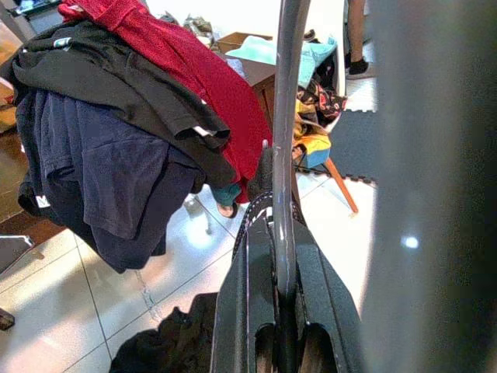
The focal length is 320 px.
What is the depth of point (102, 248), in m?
0.48
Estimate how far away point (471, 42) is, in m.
0.09
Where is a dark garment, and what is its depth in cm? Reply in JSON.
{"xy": [76, 60], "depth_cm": 44.8}
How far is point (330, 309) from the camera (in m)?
0.07
